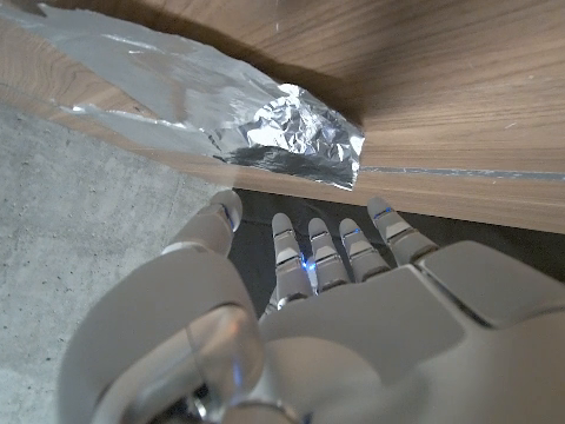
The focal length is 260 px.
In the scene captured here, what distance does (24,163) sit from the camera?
2.652ft

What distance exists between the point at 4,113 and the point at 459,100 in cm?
107.7

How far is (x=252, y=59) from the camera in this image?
213mm

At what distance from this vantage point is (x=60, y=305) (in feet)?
2.91

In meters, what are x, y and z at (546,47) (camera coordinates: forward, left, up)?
(0.125, -0.133, 0.076)

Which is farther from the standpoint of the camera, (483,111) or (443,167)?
(443,167)

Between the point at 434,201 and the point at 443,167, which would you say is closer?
the point at 443,167

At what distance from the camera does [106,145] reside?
955mm

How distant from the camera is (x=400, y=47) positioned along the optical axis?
15.4 cm

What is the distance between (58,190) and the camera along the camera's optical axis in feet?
2.85

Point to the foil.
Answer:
[284,131]

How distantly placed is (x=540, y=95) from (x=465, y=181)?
17.8 centimetres

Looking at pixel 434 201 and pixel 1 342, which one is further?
pixel 1 342

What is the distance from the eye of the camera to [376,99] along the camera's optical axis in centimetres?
21.1

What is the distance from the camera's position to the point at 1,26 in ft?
0.97

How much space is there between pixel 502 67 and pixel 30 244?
3.672 feet

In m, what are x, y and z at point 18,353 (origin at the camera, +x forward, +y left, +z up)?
(0.816, 0.770, -0.384)

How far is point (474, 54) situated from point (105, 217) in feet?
3.60
